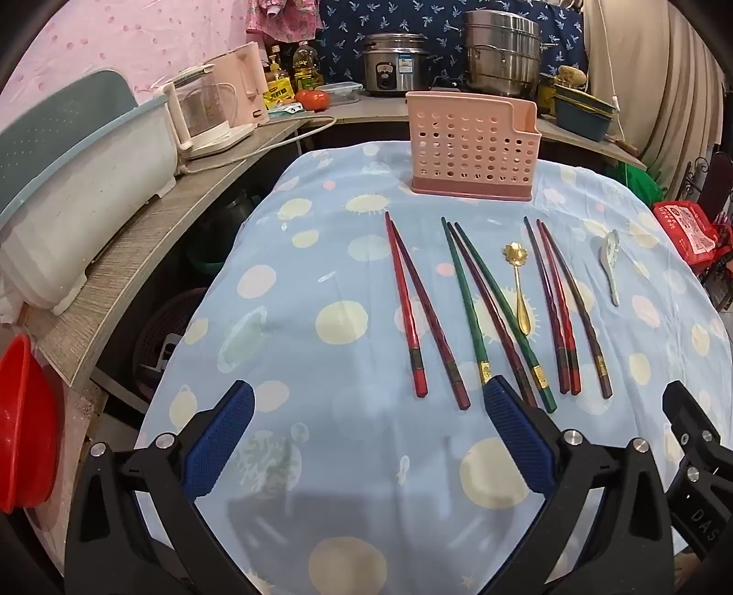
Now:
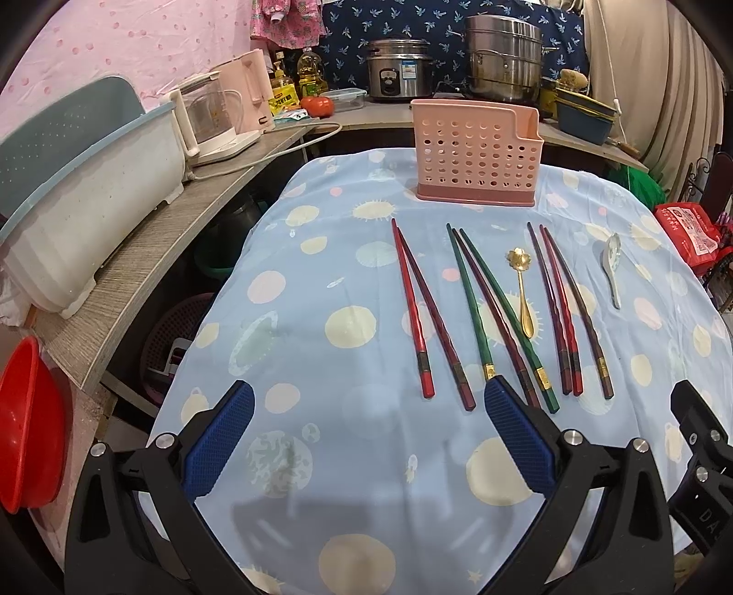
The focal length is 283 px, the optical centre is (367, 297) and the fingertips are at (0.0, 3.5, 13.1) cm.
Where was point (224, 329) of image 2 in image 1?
[213, 325]
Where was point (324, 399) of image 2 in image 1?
[314, 398]
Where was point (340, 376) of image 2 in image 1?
[330, 374]
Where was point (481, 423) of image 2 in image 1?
[476, 423]
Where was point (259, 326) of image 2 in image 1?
[248, 322]
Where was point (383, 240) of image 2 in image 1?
[376, 234]
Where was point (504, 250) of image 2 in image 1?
[500, 244]
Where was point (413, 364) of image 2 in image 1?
[405, 362]
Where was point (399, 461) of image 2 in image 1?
[391, 461]
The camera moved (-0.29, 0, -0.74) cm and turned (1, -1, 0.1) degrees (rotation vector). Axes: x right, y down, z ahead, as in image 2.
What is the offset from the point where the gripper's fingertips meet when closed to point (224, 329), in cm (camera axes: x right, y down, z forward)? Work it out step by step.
In image 1: (213, 325)
Lens distortion: too large to triangulate
Depth ≈ 26.5 cm
Right of the camera ≈ -14.8 cm
Down from the camera ≈ 3.3 cm
Offset = (right, down, depth) - fingertips = (-14.8, 3.3, 26.5) - (0.0, 3.5, 13.1) = (-14.8, -0.2, 13.4) cm
Between the fingers? no
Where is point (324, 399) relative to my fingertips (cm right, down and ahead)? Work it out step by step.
In image 1: (314, 398)
Lens distortion: small
Corrected for the turn = (314, 398) rotated by (-1, 1, -0.1) degrees = (319, 403)
Parallax in x = 319 - 324 = -5 px, too small to triangulate
Depth ≈ 20.7 cm
Right of the camera ≈ -3.3 cm
Down from the camera ≈ 8.0 cm
Offset = (right, down, depth) - fingertips = (-3.3, 8.0, 20.7) - (0.0, 3.5, 13.1) = (-3.3, 4.5, 7.6) cm
Between the fingers? no
